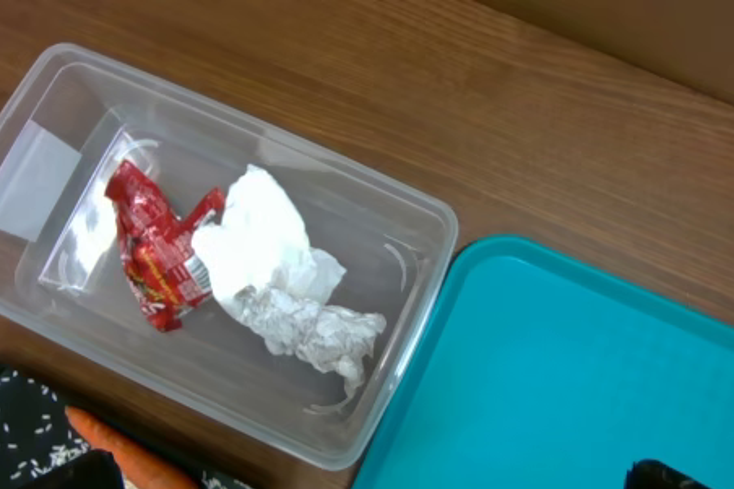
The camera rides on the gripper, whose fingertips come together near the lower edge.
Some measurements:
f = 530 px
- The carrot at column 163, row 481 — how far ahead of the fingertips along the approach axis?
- 224mm
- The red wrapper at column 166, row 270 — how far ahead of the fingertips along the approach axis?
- 303mm
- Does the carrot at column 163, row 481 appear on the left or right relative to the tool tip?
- left
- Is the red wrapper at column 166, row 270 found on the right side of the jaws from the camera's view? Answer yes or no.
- no
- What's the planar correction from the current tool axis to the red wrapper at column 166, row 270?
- 163mm to the left / 91mm down
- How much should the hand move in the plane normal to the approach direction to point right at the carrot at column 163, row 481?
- 161mm to the left / 231mm down
